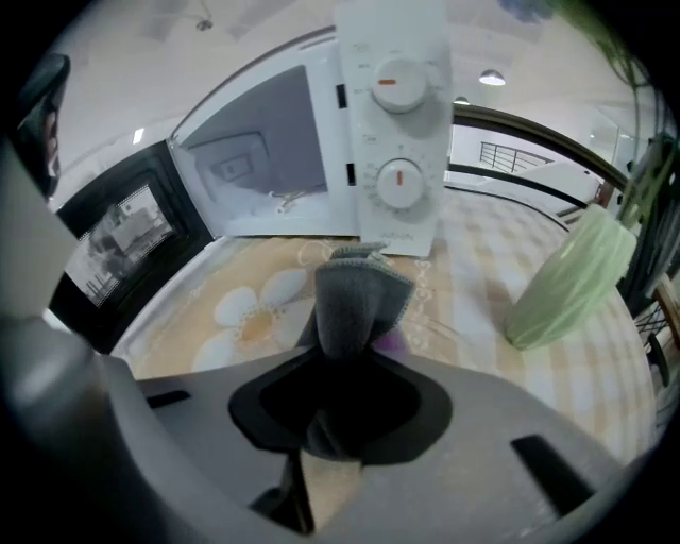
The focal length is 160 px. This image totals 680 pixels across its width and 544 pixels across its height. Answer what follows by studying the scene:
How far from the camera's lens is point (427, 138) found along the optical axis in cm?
9.4

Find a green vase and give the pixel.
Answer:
(574, 276)

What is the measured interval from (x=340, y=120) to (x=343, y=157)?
0.123ft

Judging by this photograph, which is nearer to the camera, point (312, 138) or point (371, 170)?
point (371, 170)

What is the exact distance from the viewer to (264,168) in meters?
0.397

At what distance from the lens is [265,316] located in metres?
0.158

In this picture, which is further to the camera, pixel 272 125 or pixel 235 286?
pixel 272 125

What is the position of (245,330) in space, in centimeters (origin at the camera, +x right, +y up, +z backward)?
(-10.1, -6.8, -14.6)

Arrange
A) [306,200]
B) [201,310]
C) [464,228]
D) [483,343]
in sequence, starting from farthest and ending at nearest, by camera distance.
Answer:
[306,200] > [464,228] > [201,310] > [483,343]

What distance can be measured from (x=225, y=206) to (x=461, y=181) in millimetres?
690

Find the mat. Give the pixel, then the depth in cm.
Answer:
(250, 315), 16.1 cm

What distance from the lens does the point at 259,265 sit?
22.6cm

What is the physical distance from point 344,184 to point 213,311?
227 millimetres

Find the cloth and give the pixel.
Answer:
[355,303]

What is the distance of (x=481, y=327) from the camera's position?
112 millimetres

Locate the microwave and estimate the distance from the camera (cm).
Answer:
(397, 129), 9.5 cm

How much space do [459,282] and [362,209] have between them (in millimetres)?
132

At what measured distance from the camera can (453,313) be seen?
0.129m

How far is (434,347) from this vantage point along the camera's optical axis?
0.111 m

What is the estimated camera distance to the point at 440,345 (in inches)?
4.38

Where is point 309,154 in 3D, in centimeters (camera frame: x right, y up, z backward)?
(-8.1, 27.9, -34.5)
